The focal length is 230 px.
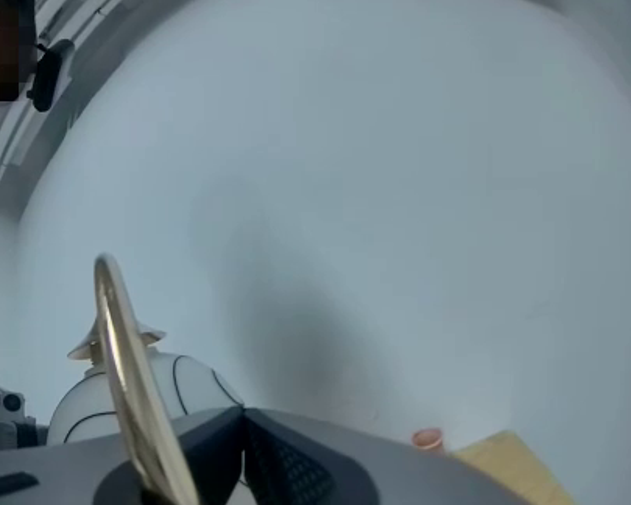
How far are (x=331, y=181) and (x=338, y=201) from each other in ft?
0.153

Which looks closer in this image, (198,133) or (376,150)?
(376,150)

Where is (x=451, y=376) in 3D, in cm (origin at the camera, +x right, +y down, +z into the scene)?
(24.1, 19.5, 36.2)

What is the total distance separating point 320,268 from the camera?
44.3 cm

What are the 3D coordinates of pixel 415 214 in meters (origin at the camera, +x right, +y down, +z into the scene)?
(0.180, -0.070, 0.437)

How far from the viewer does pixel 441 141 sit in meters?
0.457

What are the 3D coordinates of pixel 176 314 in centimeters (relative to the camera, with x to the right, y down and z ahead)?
(-32.4, 14.2, 47.6)

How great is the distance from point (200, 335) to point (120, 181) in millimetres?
646

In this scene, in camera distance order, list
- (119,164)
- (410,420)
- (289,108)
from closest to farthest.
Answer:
1. (410,420)
2. (289,108)
3. (119,164)

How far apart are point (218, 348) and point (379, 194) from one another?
0.446 metres

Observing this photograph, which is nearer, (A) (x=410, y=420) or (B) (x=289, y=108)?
(A) (x=410, y=420)

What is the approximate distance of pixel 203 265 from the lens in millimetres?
489

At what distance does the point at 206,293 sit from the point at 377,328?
357 mm

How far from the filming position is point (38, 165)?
1.084 meters

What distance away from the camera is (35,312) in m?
0.673

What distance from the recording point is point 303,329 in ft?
1.387

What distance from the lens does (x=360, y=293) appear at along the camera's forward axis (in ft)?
1.382

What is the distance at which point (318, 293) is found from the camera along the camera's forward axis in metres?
0.434

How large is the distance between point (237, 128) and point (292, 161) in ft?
0.637

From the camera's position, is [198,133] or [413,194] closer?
[413,194]

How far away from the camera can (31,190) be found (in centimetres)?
103.5

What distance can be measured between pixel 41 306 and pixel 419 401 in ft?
5.259

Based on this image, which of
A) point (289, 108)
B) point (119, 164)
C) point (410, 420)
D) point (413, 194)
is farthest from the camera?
point (119, 164)
